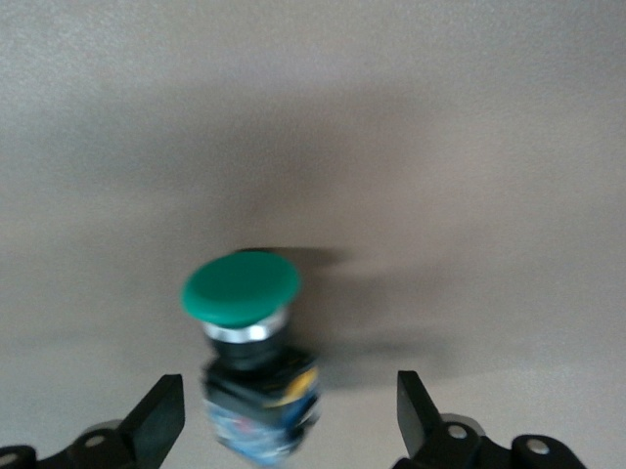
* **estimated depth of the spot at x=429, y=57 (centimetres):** 10.7
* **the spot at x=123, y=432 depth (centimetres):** 11.2
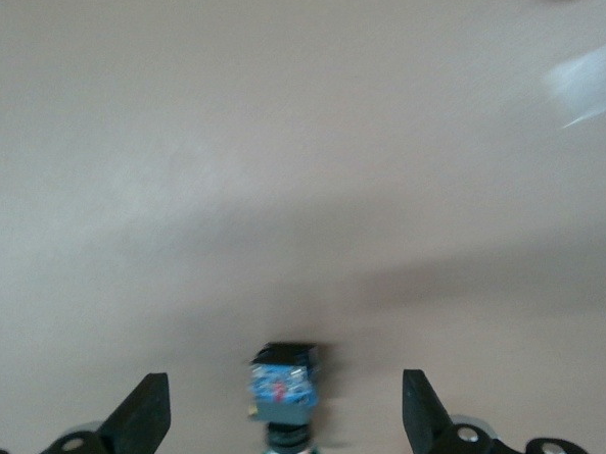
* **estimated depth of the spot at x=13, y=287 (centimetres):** 30.2
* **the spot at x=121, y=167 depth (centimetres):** 26.0
